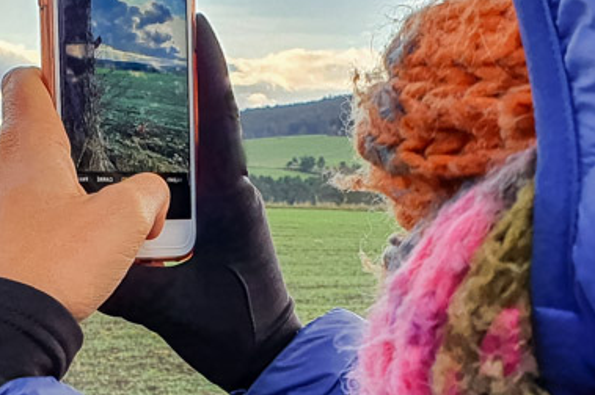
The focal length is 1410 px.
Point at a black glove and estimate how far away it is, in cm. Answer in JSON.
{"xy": [225, 257], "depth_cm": 65.0}
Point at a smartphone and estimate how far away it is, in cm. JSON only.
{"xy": [123, 52], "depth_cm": 58.8}
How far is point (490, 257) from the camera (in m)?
0.354
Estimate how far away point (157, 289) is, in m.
0.638
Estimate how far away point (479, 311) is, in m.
0.355
